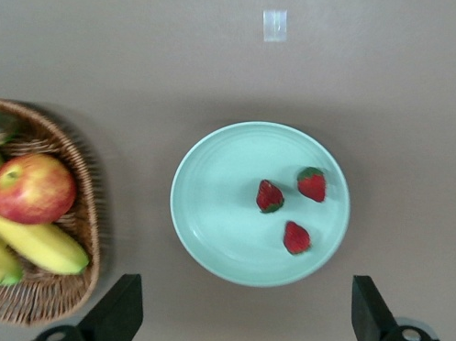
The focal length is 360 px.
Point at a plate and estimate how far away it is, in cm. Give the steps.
Pixel: (234, 240)
Edge pixels: (170, 204), (349, 204)
Size in the image = 349 − 170 = 179 px
Physical size ≈ 19.8 cm
Distance from the camera = focal length × physical size / size in the image = 360 × 19.8 / 179 = 39.8 cm
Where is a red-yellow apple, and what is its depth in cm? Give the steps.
Pixel: (32, 190)
Edge pixels: (31, 154), (31, 223)
Size in the image = 223 − 154 = 69 px
Physical size ≈ 7.1 cm
Distance from the camera = focal length × physical size / size in the image = 360 × 7.1 / 69 = 37.0 cm
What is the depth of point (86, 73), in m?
0.39
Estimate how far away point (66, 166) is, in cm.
40.1
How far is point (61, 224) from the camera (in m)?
0.42
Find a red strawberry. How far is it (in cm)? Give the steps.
Pixel: (311, 183)
Edge pixels: (311, 167), (311, 198)
Size in the image = 198 − 167 = 31 px
Physical size ≈ 3.4 cm
Distance from the camera = focal length × physical size / size in the image = 360 × 3.4 / 31 = 39.5 cm
